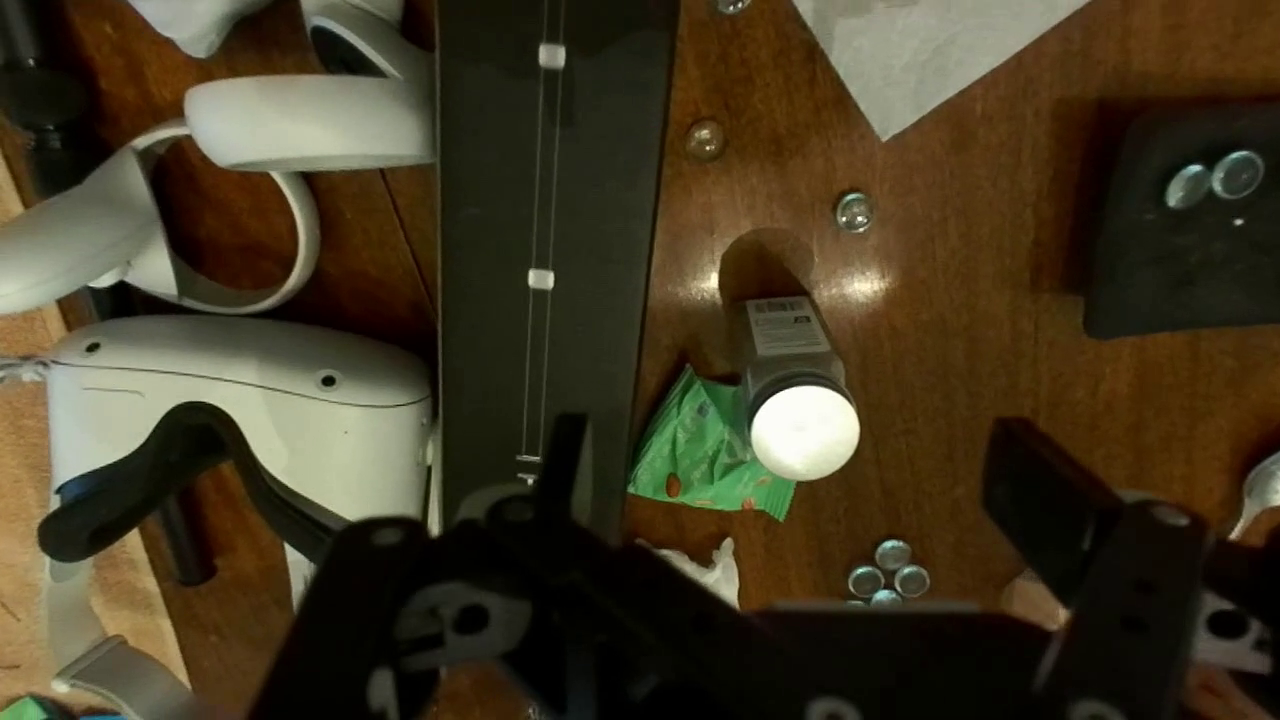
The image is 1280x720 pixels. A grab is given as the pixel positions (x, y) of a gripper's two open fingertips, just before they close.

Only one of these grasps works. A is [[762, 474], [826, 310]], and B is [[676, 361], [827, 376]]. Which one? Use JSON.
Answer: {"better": "A", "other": "finger_hits_object"}

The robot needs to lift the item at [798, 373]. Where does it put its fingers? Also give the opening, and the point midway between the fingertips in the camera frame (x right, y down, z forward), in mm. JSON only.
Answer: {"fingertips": [[718, 399], [869, 397]], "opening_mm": 62, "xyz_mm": [62, 15, 303]}

